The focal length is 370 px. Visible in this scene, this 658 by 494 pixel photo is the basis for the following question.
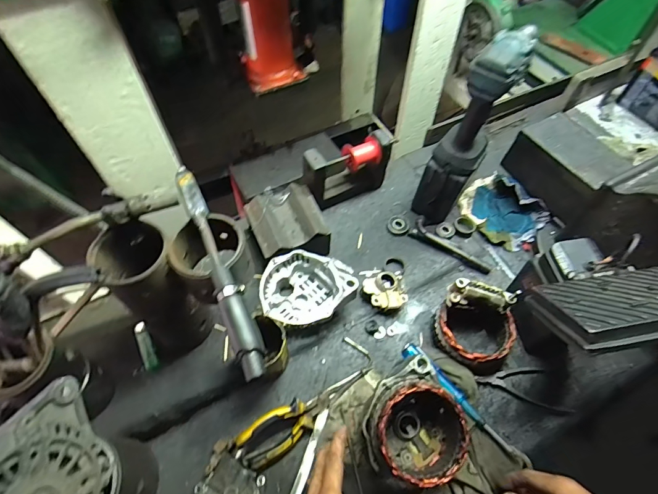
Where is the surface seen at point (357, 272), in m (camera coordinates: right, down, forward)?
(0.052, 0.046, 0.686)

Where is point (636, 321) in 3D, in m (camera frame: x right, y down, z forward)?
(0.297, 0.072, 0.360)

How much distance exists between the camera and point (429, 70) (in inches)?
33.74

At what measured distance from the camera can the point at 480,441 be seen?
0.52 meters

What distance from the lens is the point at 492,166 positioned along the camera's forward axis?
83.2cm

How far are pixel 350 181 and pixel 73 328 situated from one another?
21.43 inches

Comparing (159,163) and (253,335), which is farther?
(159,163)

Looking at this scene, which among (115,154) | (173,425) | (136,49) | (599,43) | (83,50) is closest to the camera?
(83,50)

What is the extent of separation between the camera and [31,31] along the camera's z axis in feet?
1.52

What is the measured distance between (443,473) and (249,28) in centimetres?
79.4

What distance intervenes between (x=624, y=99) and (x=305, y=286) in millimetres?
899

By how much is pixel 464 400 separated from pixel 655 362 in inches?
13.59

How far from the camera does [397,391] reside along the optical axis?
462mm

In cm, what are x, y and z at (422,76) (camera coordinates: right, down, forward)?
(21.6, -39.5, 86.1)

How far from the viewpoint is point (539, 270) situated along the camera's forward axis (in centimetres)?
53.6

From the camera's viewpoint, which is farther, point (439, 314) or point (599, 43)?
point (599, 43)

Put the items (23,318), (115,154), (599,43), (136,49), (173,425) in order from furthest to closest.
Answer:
(136,49)
(599,43)
(115,154)
(173,425)
(23,318)

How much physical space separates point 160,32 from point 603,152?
2.53 m

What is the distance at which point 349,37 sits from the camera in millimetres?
1053

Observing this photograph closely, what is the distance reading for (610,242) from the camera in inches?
22.83

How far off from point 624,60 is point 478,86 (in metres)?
0.63

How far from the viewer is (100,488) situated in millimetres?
382

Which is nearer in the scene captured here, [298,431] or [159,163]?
[298,431]
